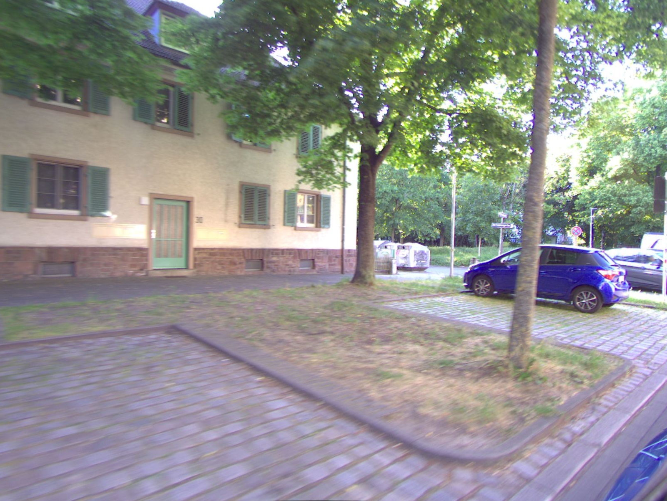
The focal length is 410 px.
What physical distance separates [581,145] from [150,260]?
4053 cm

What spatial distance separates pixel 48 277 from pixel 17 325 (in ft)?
20.0

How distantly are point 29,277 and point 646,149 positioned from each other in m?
41.7

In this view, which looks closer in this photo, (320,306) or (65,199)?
(320,306)

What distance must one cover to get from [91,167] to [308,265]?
8.58m

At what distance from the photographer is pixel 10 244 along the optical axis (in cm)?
1016

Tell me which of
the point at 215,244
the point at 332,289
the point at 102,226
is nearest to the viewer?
the point at 332,289

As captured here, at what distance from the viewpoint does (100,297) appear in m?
8.34

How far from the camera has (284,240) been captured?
52.6 feet

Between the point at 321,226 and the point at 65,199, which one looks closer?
the point at 65,199

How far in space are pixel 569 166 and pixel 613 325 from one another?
40.0 metres

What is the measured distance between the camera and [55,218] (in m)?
10.8

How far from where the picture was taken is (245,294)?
9365 mm

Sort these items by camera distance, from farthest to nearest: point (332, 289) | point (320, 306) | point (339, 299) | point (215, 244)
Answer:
point (215, 244) → point (332, 289) → point (339, 299) → point (320, 306)

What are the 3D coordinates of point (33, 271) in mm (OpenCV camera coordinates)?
(-7759, 513, 10467)

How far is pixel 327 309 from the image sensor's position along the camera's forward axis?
788cm

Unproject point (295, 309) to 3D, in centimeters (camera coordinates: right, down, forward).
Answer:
(-71, 105, 758)

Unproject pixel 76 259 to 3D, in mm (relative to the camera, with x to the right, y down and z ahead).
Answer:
(-7068, 238, 11138)

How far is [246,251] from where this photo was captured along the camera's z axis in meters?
14.8

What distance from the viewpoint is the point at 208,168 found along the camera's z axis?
45.2ft

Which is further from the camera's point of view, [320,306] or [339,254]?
[339,254]

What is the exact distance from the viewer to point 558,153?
44.4m

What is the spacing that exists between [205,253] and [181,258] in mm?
798
